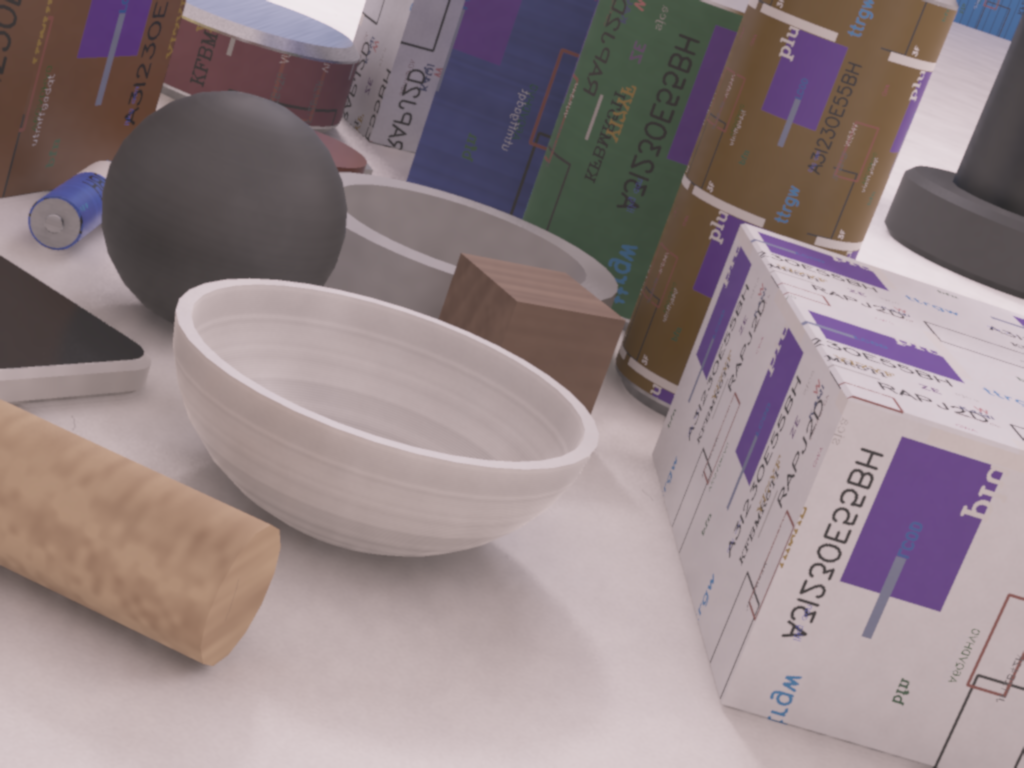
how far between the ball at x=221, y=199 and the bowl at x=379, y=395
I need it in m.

~0.058 m

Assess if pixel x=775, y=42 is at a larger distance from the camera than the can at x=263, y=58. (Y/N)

N

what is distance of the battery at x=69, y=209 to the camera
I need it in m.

The camera is 0.466 m from the battery at x=69, y=209.

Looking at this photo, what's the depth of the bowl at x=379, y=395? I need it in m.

Somewhere near 0.405 m.

